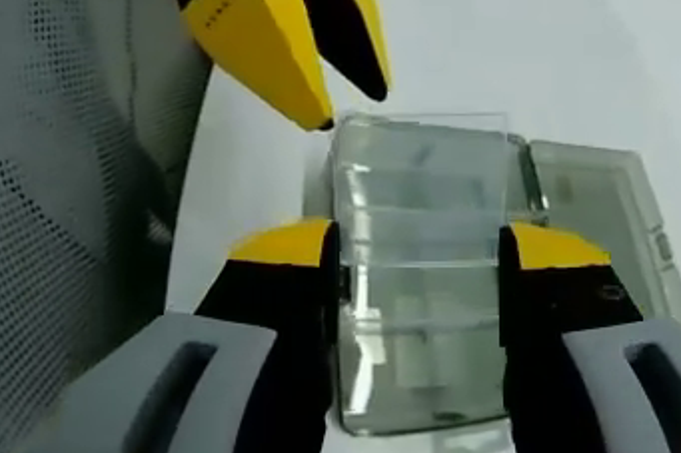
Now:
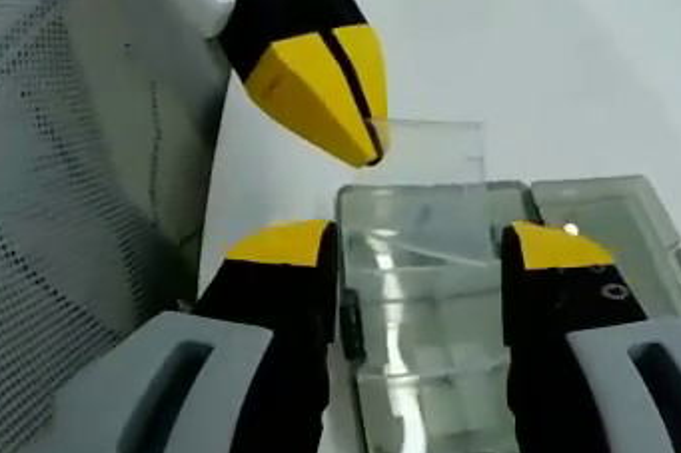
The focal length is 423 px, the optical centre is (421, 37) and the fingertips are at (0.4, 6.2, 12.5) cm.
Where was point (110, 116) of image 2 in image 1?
[106, 27]
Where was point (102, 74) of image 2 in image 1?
out of view
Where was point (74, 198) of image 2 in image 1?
[63, 110]
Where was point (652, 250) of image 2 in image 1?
[633, 229]
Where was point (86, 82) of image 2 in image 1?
out of view
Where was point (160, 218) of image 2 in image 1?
[145, 139]
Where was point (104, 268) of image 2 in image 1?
[83, 182]
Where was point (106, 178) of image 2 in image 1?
[97, 92]
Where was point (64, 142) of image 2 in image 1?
[59, 49]
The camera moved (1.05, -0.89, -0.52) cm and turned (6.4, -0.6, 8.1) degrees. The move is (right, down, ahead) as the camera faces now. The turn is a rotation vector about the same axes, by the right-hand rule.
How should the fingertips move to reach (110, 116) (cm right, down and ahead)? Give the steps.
In image 1: (106, 27)
Lens distortion: too large to triangulate
Depth by eye ≈ 21.1 cm
Right of the camera ≈ -19.6 cm
Down from the camera ≈ 5.0 cm
From the fingertips = (right, down, depth) - fingertips = (-19.6, 5.0, 21.1) - (0.4, 6.2, 12.5) = (-20.0, -1.2, 8.6) cm
Between the fingers? no
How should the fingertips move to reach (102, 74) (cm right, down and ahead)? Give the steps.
In image 1: out of view, so can't triangulate
Depth by eye ≈ 20.7 cm
Right of the camera ≈ -19.7 cm
Down from the camera ≈ 2.3 cm
From the fingertips = (right, down, depth) - fingertips = (-19.7, 2.3, 20.7) - (0.4, 6.2, 12.5) = (-20.1, -3.9, 8.2) cm
Between the fingers? no
